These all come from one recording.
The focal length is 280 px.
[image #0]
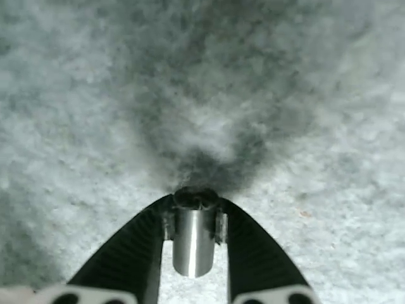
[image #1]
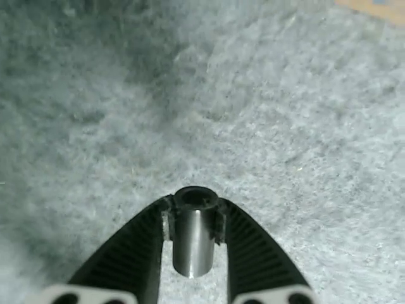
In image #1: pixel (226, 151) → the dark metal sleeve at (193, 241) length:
87 mm
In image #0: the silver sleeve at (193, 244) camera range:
113 mm
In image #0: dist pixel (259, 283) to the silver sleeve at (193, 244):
39 mm
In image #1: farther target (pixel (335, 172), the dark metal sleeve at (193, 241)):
pixel (335, 172)
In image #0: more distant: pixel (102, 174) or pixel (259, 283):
pixel (102, 174)
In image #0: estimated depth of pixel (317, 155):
110 mm
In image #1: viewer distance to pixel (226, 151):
191 mm
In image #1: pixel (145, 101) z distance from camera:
180 mm
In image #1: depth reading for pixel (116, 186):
193 mm
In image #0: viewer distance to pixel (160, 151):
122 mm
